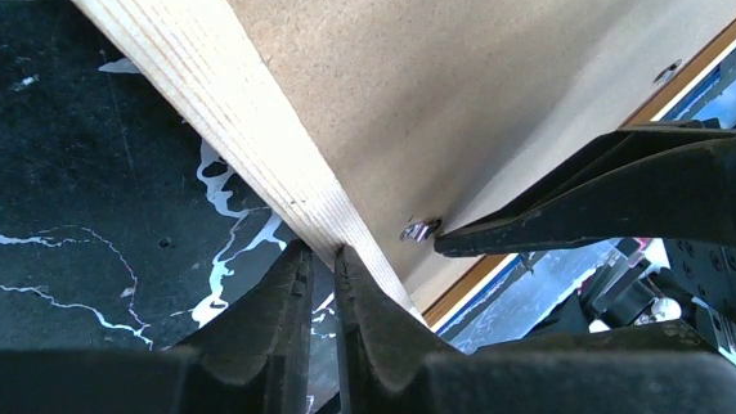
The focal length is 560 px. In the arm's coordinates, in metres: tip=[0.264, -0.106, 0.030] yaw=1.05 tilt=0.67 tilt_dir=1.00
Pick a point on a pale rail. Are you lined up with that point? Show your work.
Pale rail: pixel (167, 37)
Where the gripper would land if lowered straight down: (288, 214)
Offset right in the picture ≈ -0.023 m
Offset up in the picture ≈ 0.079 m
Picture right, in the arm's axes = (cos(yaw), sin(yaw)) = (cos(1.05), sin(1.05)) = (0.498, 0.867)
Picture up, in the arm's axes = (-sin(yaw), cos(yaw)) = (-0.867, 0.498)
Move = offset right × picture right + offset up × picture up = -0.023 × (0.498, 0.867) + 0.079 × (-0.867, 0.498) = (-0.080, 0.019) m
New position = tip + move = (0.264, -0.106) + (-0.080, 0.019) = (0.184, -0.087) m
Length of the move = √((-0.080)² + 0.019²) = 0.082 m
Lined up (within 0.02 m)? 0.082 ≥ 0.02, so no
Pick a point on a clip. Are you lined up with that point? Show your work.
Clip: pixel (421, 229)
Where the gripper would land if lowered straight down: (288, 214)
Offset right in the picture ≈ 0.049 m
Offset up in the picture ≈ -0.041 m
Picture right, in the arm's axes = (cos(yaw), sin(yaw)) = (cos(1.05), sin(1.05)) = (0.498, 0.867)
Picture up, in the arm's axes = (-sin(yaw), cos(yaw)) = (-0.867, 0.498)
Move = offset right × picture right + offset up × picture up = 0.049 × (0.498, 0.867) + (-0.041) × (-0.867, 0.498) = (0.060, 0.022) m
New position = tip + move = (0.264, -0.106) + (0.060, 0.022) = (0.324, -0.084) m
Length of the move = √(0.060² + 0.022²) = 0.064 m
Lined up (within 0.02 m)? 0.064 ≥ 0.02, so no
